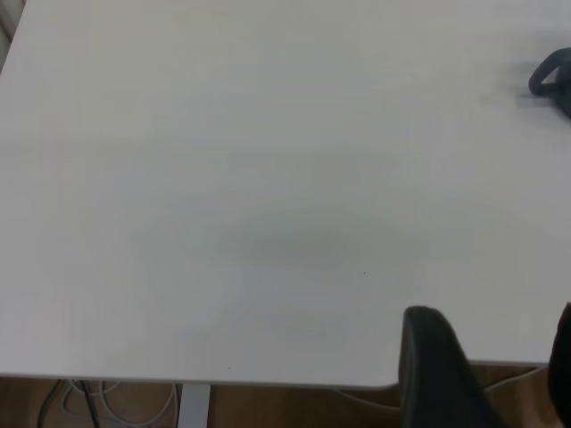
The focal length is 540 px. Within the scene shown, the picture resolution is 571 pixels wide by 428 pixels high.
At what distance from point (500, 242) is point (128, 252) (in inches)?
13.23

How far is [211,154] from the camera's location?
540 millimetres

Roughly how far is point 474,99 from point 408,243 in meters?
0.186

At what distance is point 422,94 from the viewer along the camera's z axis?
1.889ft

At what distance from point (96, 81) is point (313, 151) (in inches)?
9.52

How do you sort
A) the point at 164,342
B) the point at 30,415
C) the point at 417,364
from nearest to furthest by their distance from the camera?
the point at 417,364, the point at 164,342, the point at 30,415

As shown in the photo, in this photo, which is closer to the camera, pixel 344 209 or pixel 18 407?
pixel 344 209

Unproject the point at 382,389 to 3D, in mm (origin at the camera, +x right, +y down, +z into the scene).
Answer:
(73, 136, 443)

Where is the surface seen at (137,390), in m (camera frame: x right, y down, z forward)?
(-0.335, 0.371, 1.202)

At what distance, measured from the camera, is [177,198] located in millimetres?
517

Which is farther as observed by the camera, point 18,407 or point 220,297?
point 18,407

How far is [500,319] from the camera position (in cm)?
46.7

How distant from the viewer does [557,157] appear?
1.779ft

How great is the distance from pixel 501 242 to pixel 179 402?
90.1cm

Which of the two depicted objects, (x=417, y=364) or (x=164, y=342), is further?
(x=164, y=342)

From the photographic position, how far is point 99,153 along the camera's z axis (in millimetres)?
538

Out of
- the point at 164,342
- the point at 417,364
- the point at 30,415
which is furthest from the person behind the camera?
the point at 30,415

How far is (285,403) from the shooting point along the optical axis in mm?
1167

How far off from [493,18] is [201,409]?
3.069ft

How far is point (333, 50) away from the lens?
60.3 centimetres

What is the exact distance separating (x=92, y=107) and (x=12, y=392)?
0.908 m

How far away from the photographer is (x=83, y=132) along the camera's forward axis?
550 mm

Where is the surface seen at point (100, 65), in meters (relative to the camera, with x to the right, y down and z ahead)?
(-0.204, -0.166, 0.588)
